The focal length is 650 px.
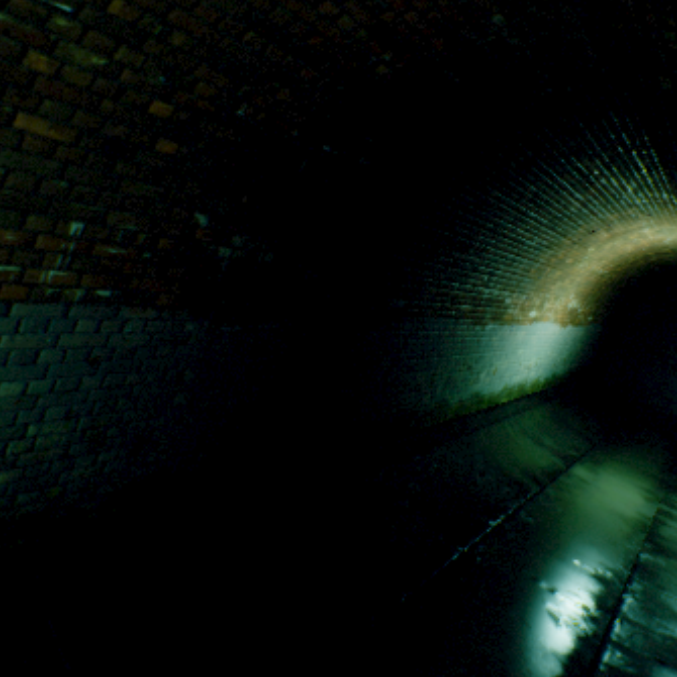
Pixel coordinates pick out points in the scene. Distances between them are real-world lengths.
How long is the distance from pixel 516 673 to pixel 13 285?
5180 mm

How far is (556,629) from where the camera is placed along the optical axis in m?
6.72

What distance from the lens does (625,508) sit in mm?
10897

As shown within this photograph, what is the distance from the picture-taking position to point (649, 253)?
13048 mm

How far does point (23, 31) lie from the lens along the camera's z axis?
2644mm

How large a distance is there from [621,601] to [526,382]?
5685 millimetres

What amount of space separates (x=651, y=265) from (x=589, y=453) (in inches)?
203

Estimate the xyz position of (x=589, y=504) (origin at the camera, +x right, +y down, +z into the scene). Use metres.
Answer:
(4.23, 2.73, 10.48)

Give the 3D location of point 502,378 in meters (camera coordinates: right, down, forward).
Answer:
(2.95, 0.69, 11.14)

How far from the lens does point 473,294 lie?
8.22m

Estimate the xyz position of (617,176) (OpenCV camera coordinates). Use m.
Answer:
(3.16, -1.81, 6.78)

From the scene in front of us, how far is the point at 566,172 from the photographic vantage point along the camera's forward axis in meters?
6.44

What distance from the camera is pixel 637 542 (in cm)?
964

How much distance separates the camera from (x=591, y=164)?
246 inches

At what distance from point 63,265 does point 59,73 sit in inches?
40.3

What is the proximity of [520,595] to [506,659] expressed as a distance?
1224 millimetres

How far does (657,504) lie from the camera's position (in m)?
11.7

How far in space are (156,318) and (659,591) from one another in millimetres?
7250
